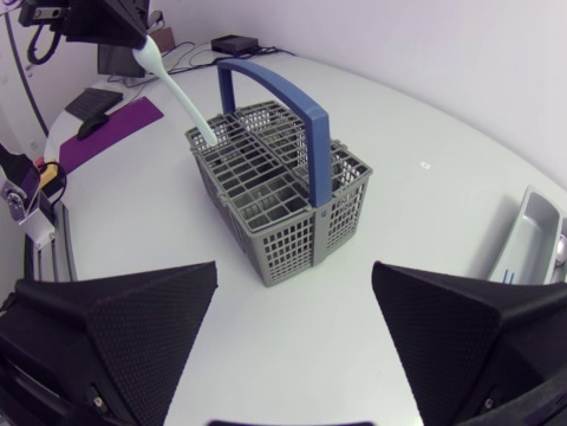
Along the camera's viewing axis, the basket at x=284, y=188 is 10.3 inches out.
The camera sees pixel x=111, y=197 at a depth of 18.0 inches.
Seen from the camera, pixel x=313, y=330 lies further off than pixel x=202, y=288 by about 7.5 inches.
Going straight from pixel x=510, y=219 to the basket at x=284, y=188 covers 16.1 inches.
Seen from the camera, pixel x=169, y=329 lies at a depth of 2.7 inches.
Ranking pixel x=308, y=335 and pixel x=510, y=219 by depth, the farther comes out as pixel x=510, y=219.
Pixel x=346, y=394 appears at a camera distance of 9.1 inches.
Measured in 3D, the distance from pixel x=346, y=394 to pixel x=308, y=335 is 3.2 inches.
